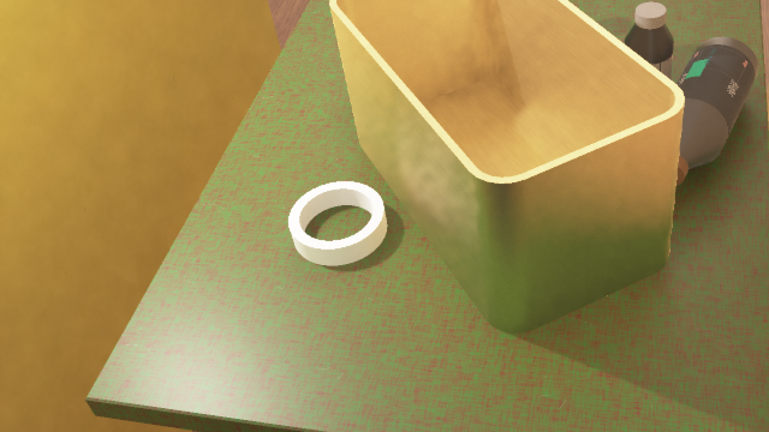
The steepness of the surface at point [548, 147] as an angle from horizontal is 0°.
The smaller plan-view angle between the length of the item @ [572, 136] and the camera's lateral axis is 66°.
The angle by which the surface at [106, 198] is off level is 90°.
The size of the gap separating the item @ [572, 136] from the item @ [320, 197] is 2.2 cm.
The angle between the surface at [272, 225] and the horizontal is 0°.
